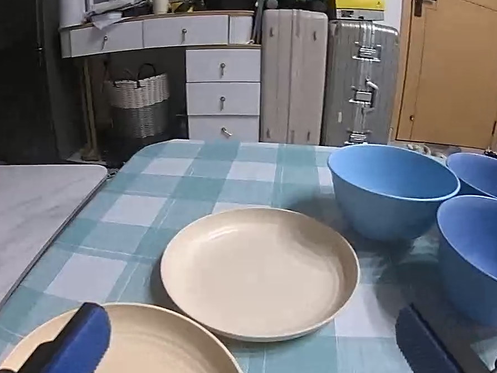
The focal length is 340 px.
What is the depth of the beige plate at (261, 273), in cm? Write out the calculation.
Physical size ≈ 19.4 cm
Edges: (161, 274), (359, 274)
Size in pixels = 359 - 161 = 198 px
Depth = focal length × physical size / size in pixels = 340 × 19.4 / 198 = 33.3 cm
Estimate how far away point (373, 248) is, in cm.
39.7
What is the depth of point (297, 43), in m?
1.401
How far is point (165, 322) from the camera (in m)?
0.250
